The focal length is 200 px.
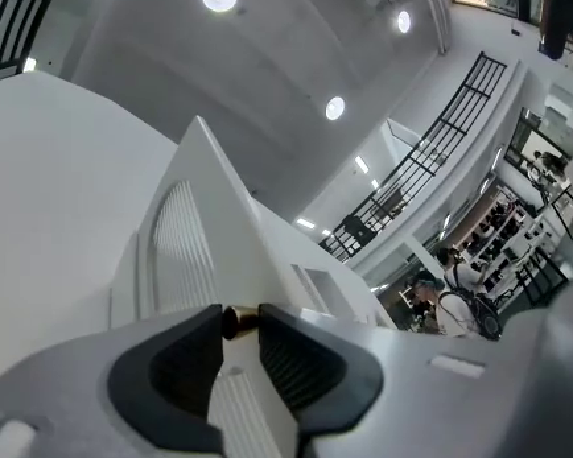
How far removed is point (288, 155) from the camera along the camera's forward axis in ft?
17.432

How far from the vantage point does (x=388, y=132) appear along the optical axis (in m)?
5.522

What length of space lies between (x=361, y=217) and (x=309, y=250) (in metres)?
3.585

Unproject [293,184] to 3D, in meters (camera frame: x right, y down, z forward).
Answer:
(0.235, -1.317, 5.840)

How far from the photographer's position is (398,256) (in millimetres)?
4822

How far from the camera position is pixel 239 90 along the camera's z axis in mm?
3656

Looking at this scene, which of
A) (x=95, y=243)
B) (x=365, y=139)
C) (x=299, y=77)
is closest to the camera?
(x=95, y=243)

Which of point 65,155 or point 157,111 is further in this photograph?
point 157,111

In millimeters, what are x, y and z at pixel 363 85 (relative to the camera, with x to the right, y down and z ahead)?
(2198, -3665, 4489)

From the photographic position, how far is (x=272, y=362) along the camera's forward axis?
4.02 inches

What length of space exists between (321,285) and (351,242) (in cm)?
443.9

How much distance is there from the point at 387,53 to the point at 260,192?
205.85 inches

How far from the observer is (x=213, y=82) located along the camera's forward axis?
3.297m

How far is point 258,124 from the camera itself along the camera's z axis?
438.2cm

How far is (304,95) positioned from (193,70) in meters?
2.640

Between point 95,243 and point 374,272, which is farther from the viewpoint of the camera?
point 374,272

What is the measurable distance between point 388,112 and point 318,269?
6235 mm

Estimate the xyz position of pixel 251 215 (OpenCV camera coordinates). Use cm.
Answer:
(-2.6, -1.0, 14.7)

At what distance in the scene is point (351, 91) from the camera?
179.34 inches

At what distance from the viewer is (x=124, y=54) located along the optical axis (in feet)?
6.665

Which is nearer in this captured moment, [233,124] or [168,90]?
[168,90]

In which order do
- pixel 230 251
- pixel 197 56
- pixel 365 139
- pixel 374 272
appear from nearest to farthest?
1. pixel 230 251
2. pixel 197 56
3. pixel 374 272
4. pixel 365 139

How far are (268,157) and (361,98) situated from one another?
3022 mm
